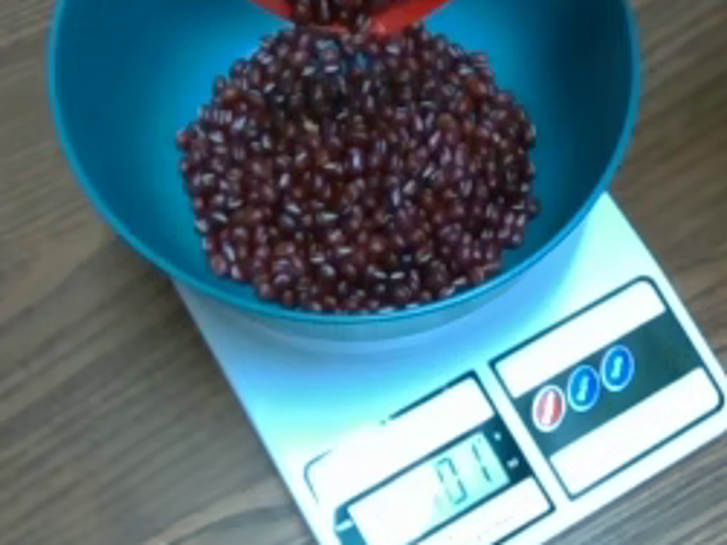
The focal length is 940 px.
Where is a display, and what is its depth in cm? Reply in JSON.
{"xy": [441, 488], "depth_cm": 31.8}
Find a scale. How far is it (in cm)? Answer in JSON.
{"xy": [461, 433], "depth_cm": 32.2}
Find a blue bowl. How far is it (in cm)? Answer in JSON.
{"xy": [160, 24], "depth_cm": 30.5}
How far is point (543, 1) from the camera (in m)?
0.314
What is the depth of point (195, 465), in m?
0.332
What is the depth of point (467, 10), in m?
0.335
